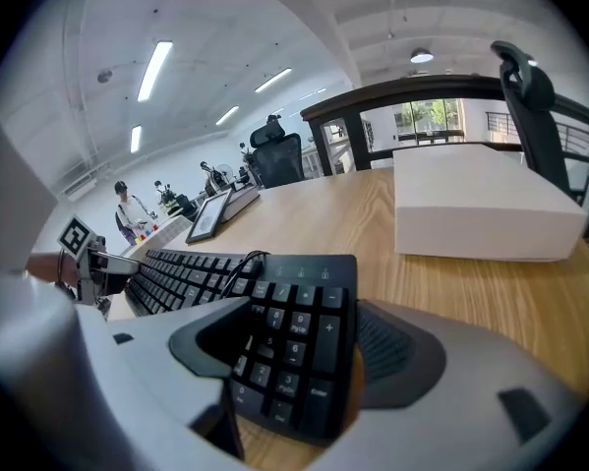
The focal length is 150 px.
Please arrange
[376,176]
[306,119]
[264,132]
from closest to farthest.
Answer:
[376,176]
[306,119]
[264,132]

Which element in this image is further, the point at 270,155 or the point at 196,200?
the point at 196,200

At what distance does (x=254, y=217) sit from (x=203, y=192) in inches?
229.53

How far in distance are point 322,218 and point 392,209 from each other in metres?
0.123

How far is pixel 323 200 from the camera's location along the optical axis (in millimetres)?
339

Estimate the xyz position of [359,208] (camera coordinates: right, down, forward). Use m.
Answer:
(0.116, -0.047, 0.248)

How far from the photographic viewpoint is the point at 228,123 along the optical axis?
4.917 m

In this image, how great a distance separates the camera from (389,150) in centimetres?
43.0

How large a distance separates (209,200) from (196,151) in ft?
20.379

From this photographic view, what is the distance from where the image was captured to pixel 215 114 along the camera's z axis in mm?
4462

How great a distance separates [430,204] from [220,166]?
6.626m

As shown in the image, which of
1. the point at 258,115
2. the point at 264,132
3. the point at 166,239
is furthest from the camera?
the point at 258,115

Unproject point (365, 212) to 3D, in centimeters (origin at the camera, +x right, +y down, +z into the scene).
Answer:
(11.9, -3.8, 23.2)

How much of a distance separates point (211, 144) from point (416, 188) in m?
7.102

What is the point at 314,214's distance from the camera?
0.294m

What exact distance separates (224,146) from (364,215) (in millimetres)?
7196

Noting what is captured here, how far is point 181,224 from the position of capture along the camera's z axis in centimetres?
157.1

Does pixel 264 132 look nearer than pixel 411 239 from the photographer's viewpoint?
No

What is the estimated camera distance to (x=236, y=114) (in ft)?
14.917

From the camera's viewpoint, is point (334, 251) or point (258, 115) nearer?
point (334, 251)

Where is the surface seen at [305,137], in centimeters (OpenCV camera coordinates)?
(34.5, -332.9, 441.2)

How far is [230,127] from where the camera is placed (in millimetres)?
5056

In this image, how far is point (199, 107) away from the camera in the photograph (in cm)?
352.6
